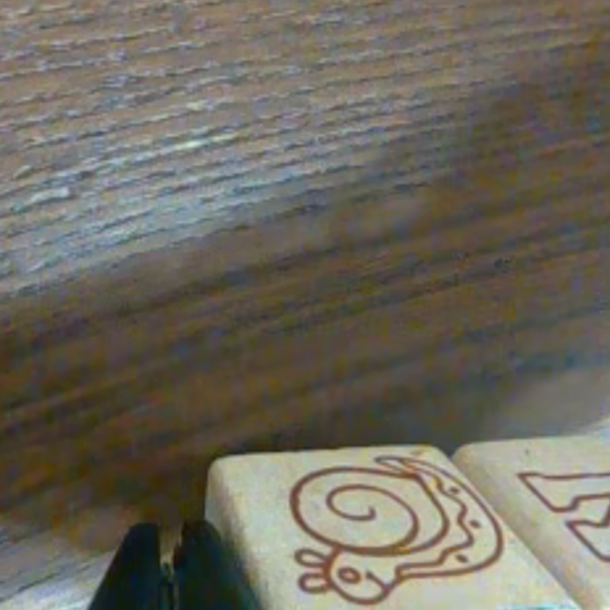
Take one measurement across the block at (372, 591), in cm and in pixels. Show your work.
Physical size ≈ 2.9 cm
Edge pixels: (253, 591), (561, 591)
Apparent size = 561 − 253 = 308 px
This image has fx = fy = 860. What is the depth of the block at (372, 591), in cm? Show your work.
Distance from the camera = focal length × physical size / apparent size = 860 × 2.9 / 308 = 8.1 cm
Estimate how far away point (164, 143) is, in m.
0.090
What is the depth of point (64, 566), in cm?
9.9
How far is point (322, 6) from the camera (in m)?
0.093
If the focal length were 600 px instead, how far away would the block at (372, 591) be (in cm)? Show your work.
Distance from the camera = focal length × physical size / apparent size = 600 × 2.9 / 308 = 5.6 cm
